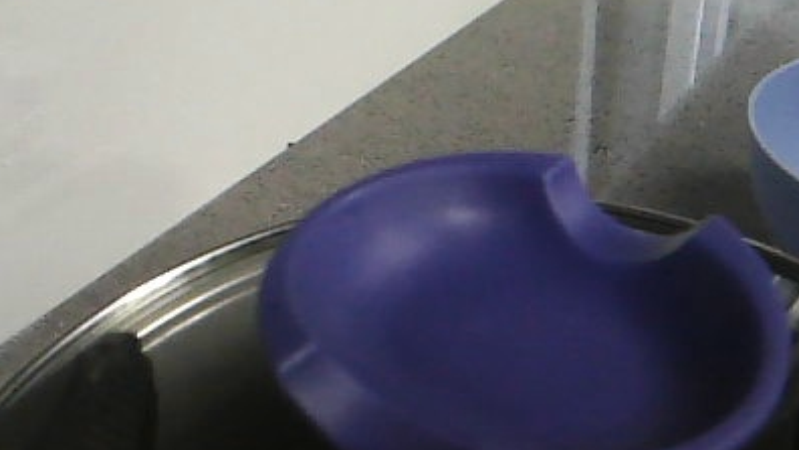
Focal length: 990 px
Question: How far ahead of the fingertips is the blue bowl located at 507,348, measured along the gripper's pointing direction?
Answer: 1.2 cm

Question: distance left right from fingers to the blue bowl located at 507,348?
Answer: right 0.4 cm

